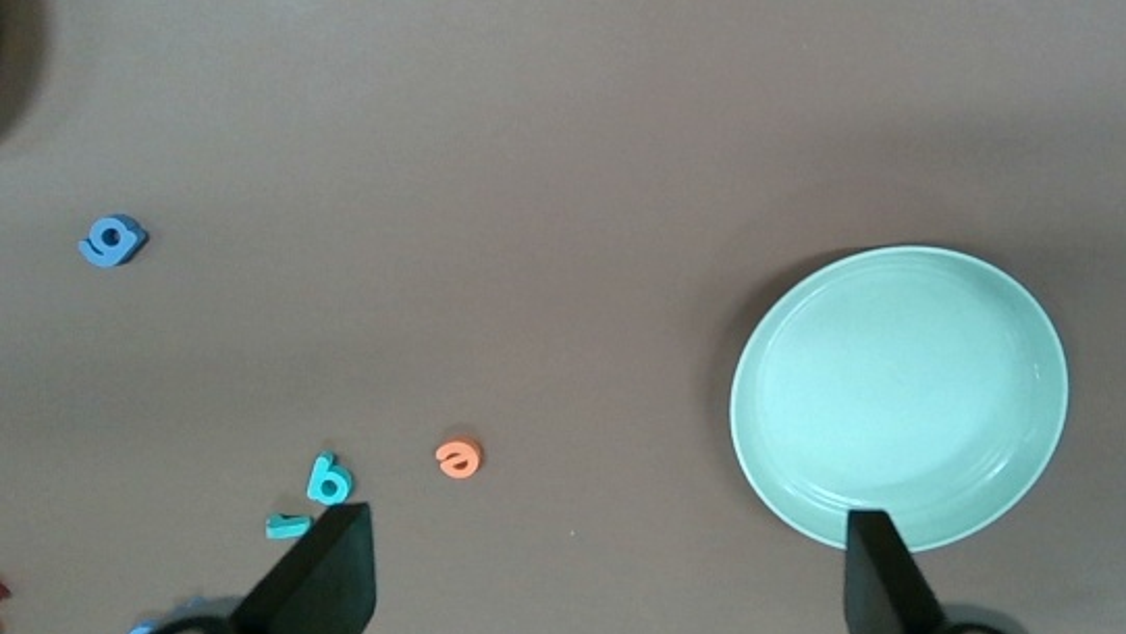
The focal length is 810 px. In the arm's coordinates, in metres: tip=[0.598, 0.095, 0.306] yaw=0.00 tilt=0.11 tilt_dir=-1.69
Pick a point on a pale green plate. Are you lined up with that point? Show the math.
Pale green plate: at (902, 381)
Spot straight below the gripper: (652, 215)
Gap right in the image ≈ 0.150 m
Gap up in the image ≈ -0.105 m
Image right, in the arm's axes = (cos(yaw), sin(yaw)) = (cos(0.00), sin(0.00)) = (1.000, 0.000)
Image up, in the arm's axes = (-sin(yaw), cos(yaw)) = (0.000, 1.000)
Move = gap right × image right + gap up × image up = 0.150 × (1.000, 0.000) + (-0.105) × (0.000, 1.000) = (0.150, -0.105) m
Target = tip + move = (0.598, 0.095) + (0.150, -0.105) = (0.748, -0.010) m
Length of the move = √(0.150² + (-0.105)²) = 0.183 m
Lined up (within 0.02 m)? 0.183 ≥ 0.02, so no
